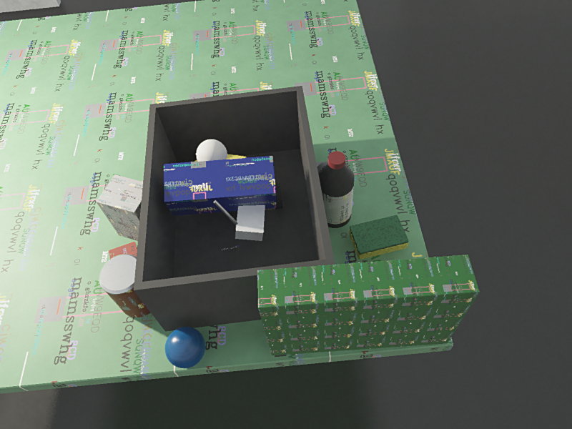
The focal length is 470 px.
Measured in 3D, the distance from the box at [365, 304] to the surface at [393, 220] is 303 mm.
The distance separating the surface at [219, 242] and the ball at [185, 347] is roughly 239 mm.
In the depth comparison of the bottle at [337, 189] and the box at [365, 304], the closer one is the box.
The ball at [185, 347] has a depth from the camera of 754 mm.
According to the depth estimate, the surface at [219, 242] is 932 mm from the camera.
